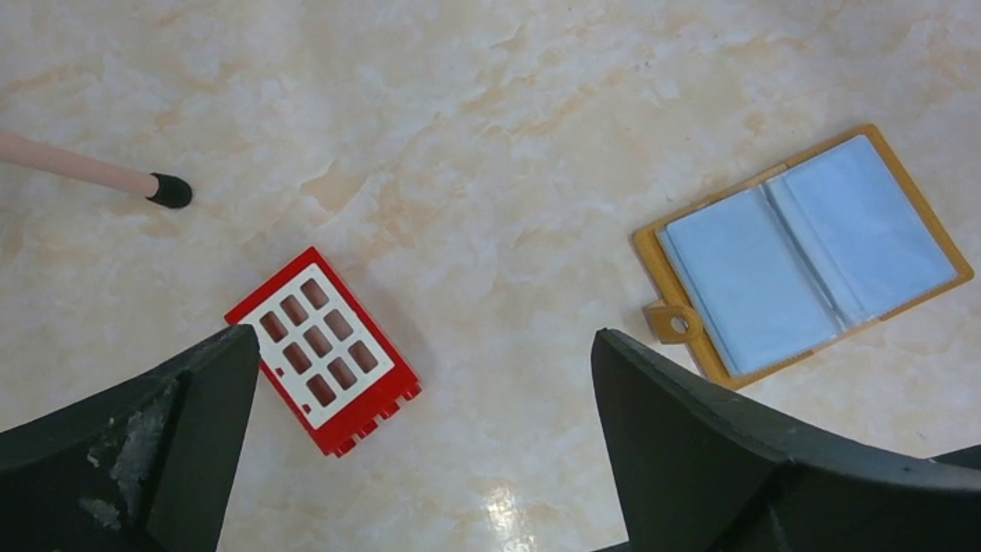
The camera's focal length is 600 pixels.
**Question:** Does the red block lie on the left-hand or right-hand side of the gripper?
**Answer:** left

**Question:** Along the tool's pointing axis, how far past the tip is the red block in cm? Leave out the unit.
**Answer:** 8

